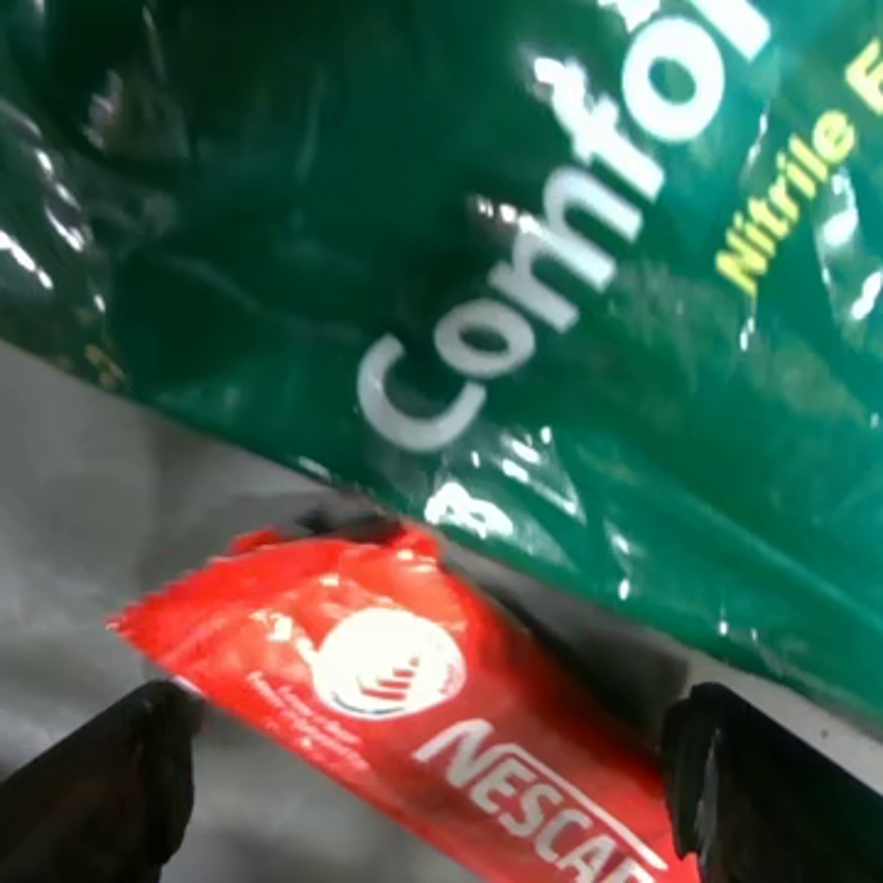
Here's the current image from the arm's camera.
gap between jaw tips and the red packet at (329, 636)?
26 mm.

